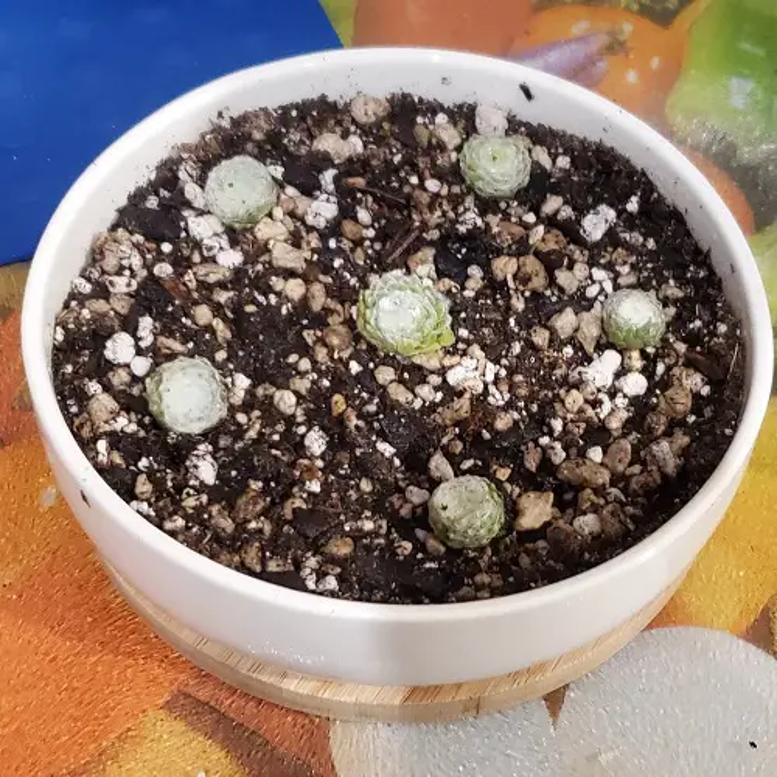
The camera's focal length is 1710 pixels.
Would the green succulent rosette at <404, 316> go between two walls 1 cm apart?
Nope

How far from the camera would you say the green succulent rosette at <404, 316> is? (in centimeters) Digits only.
37.7

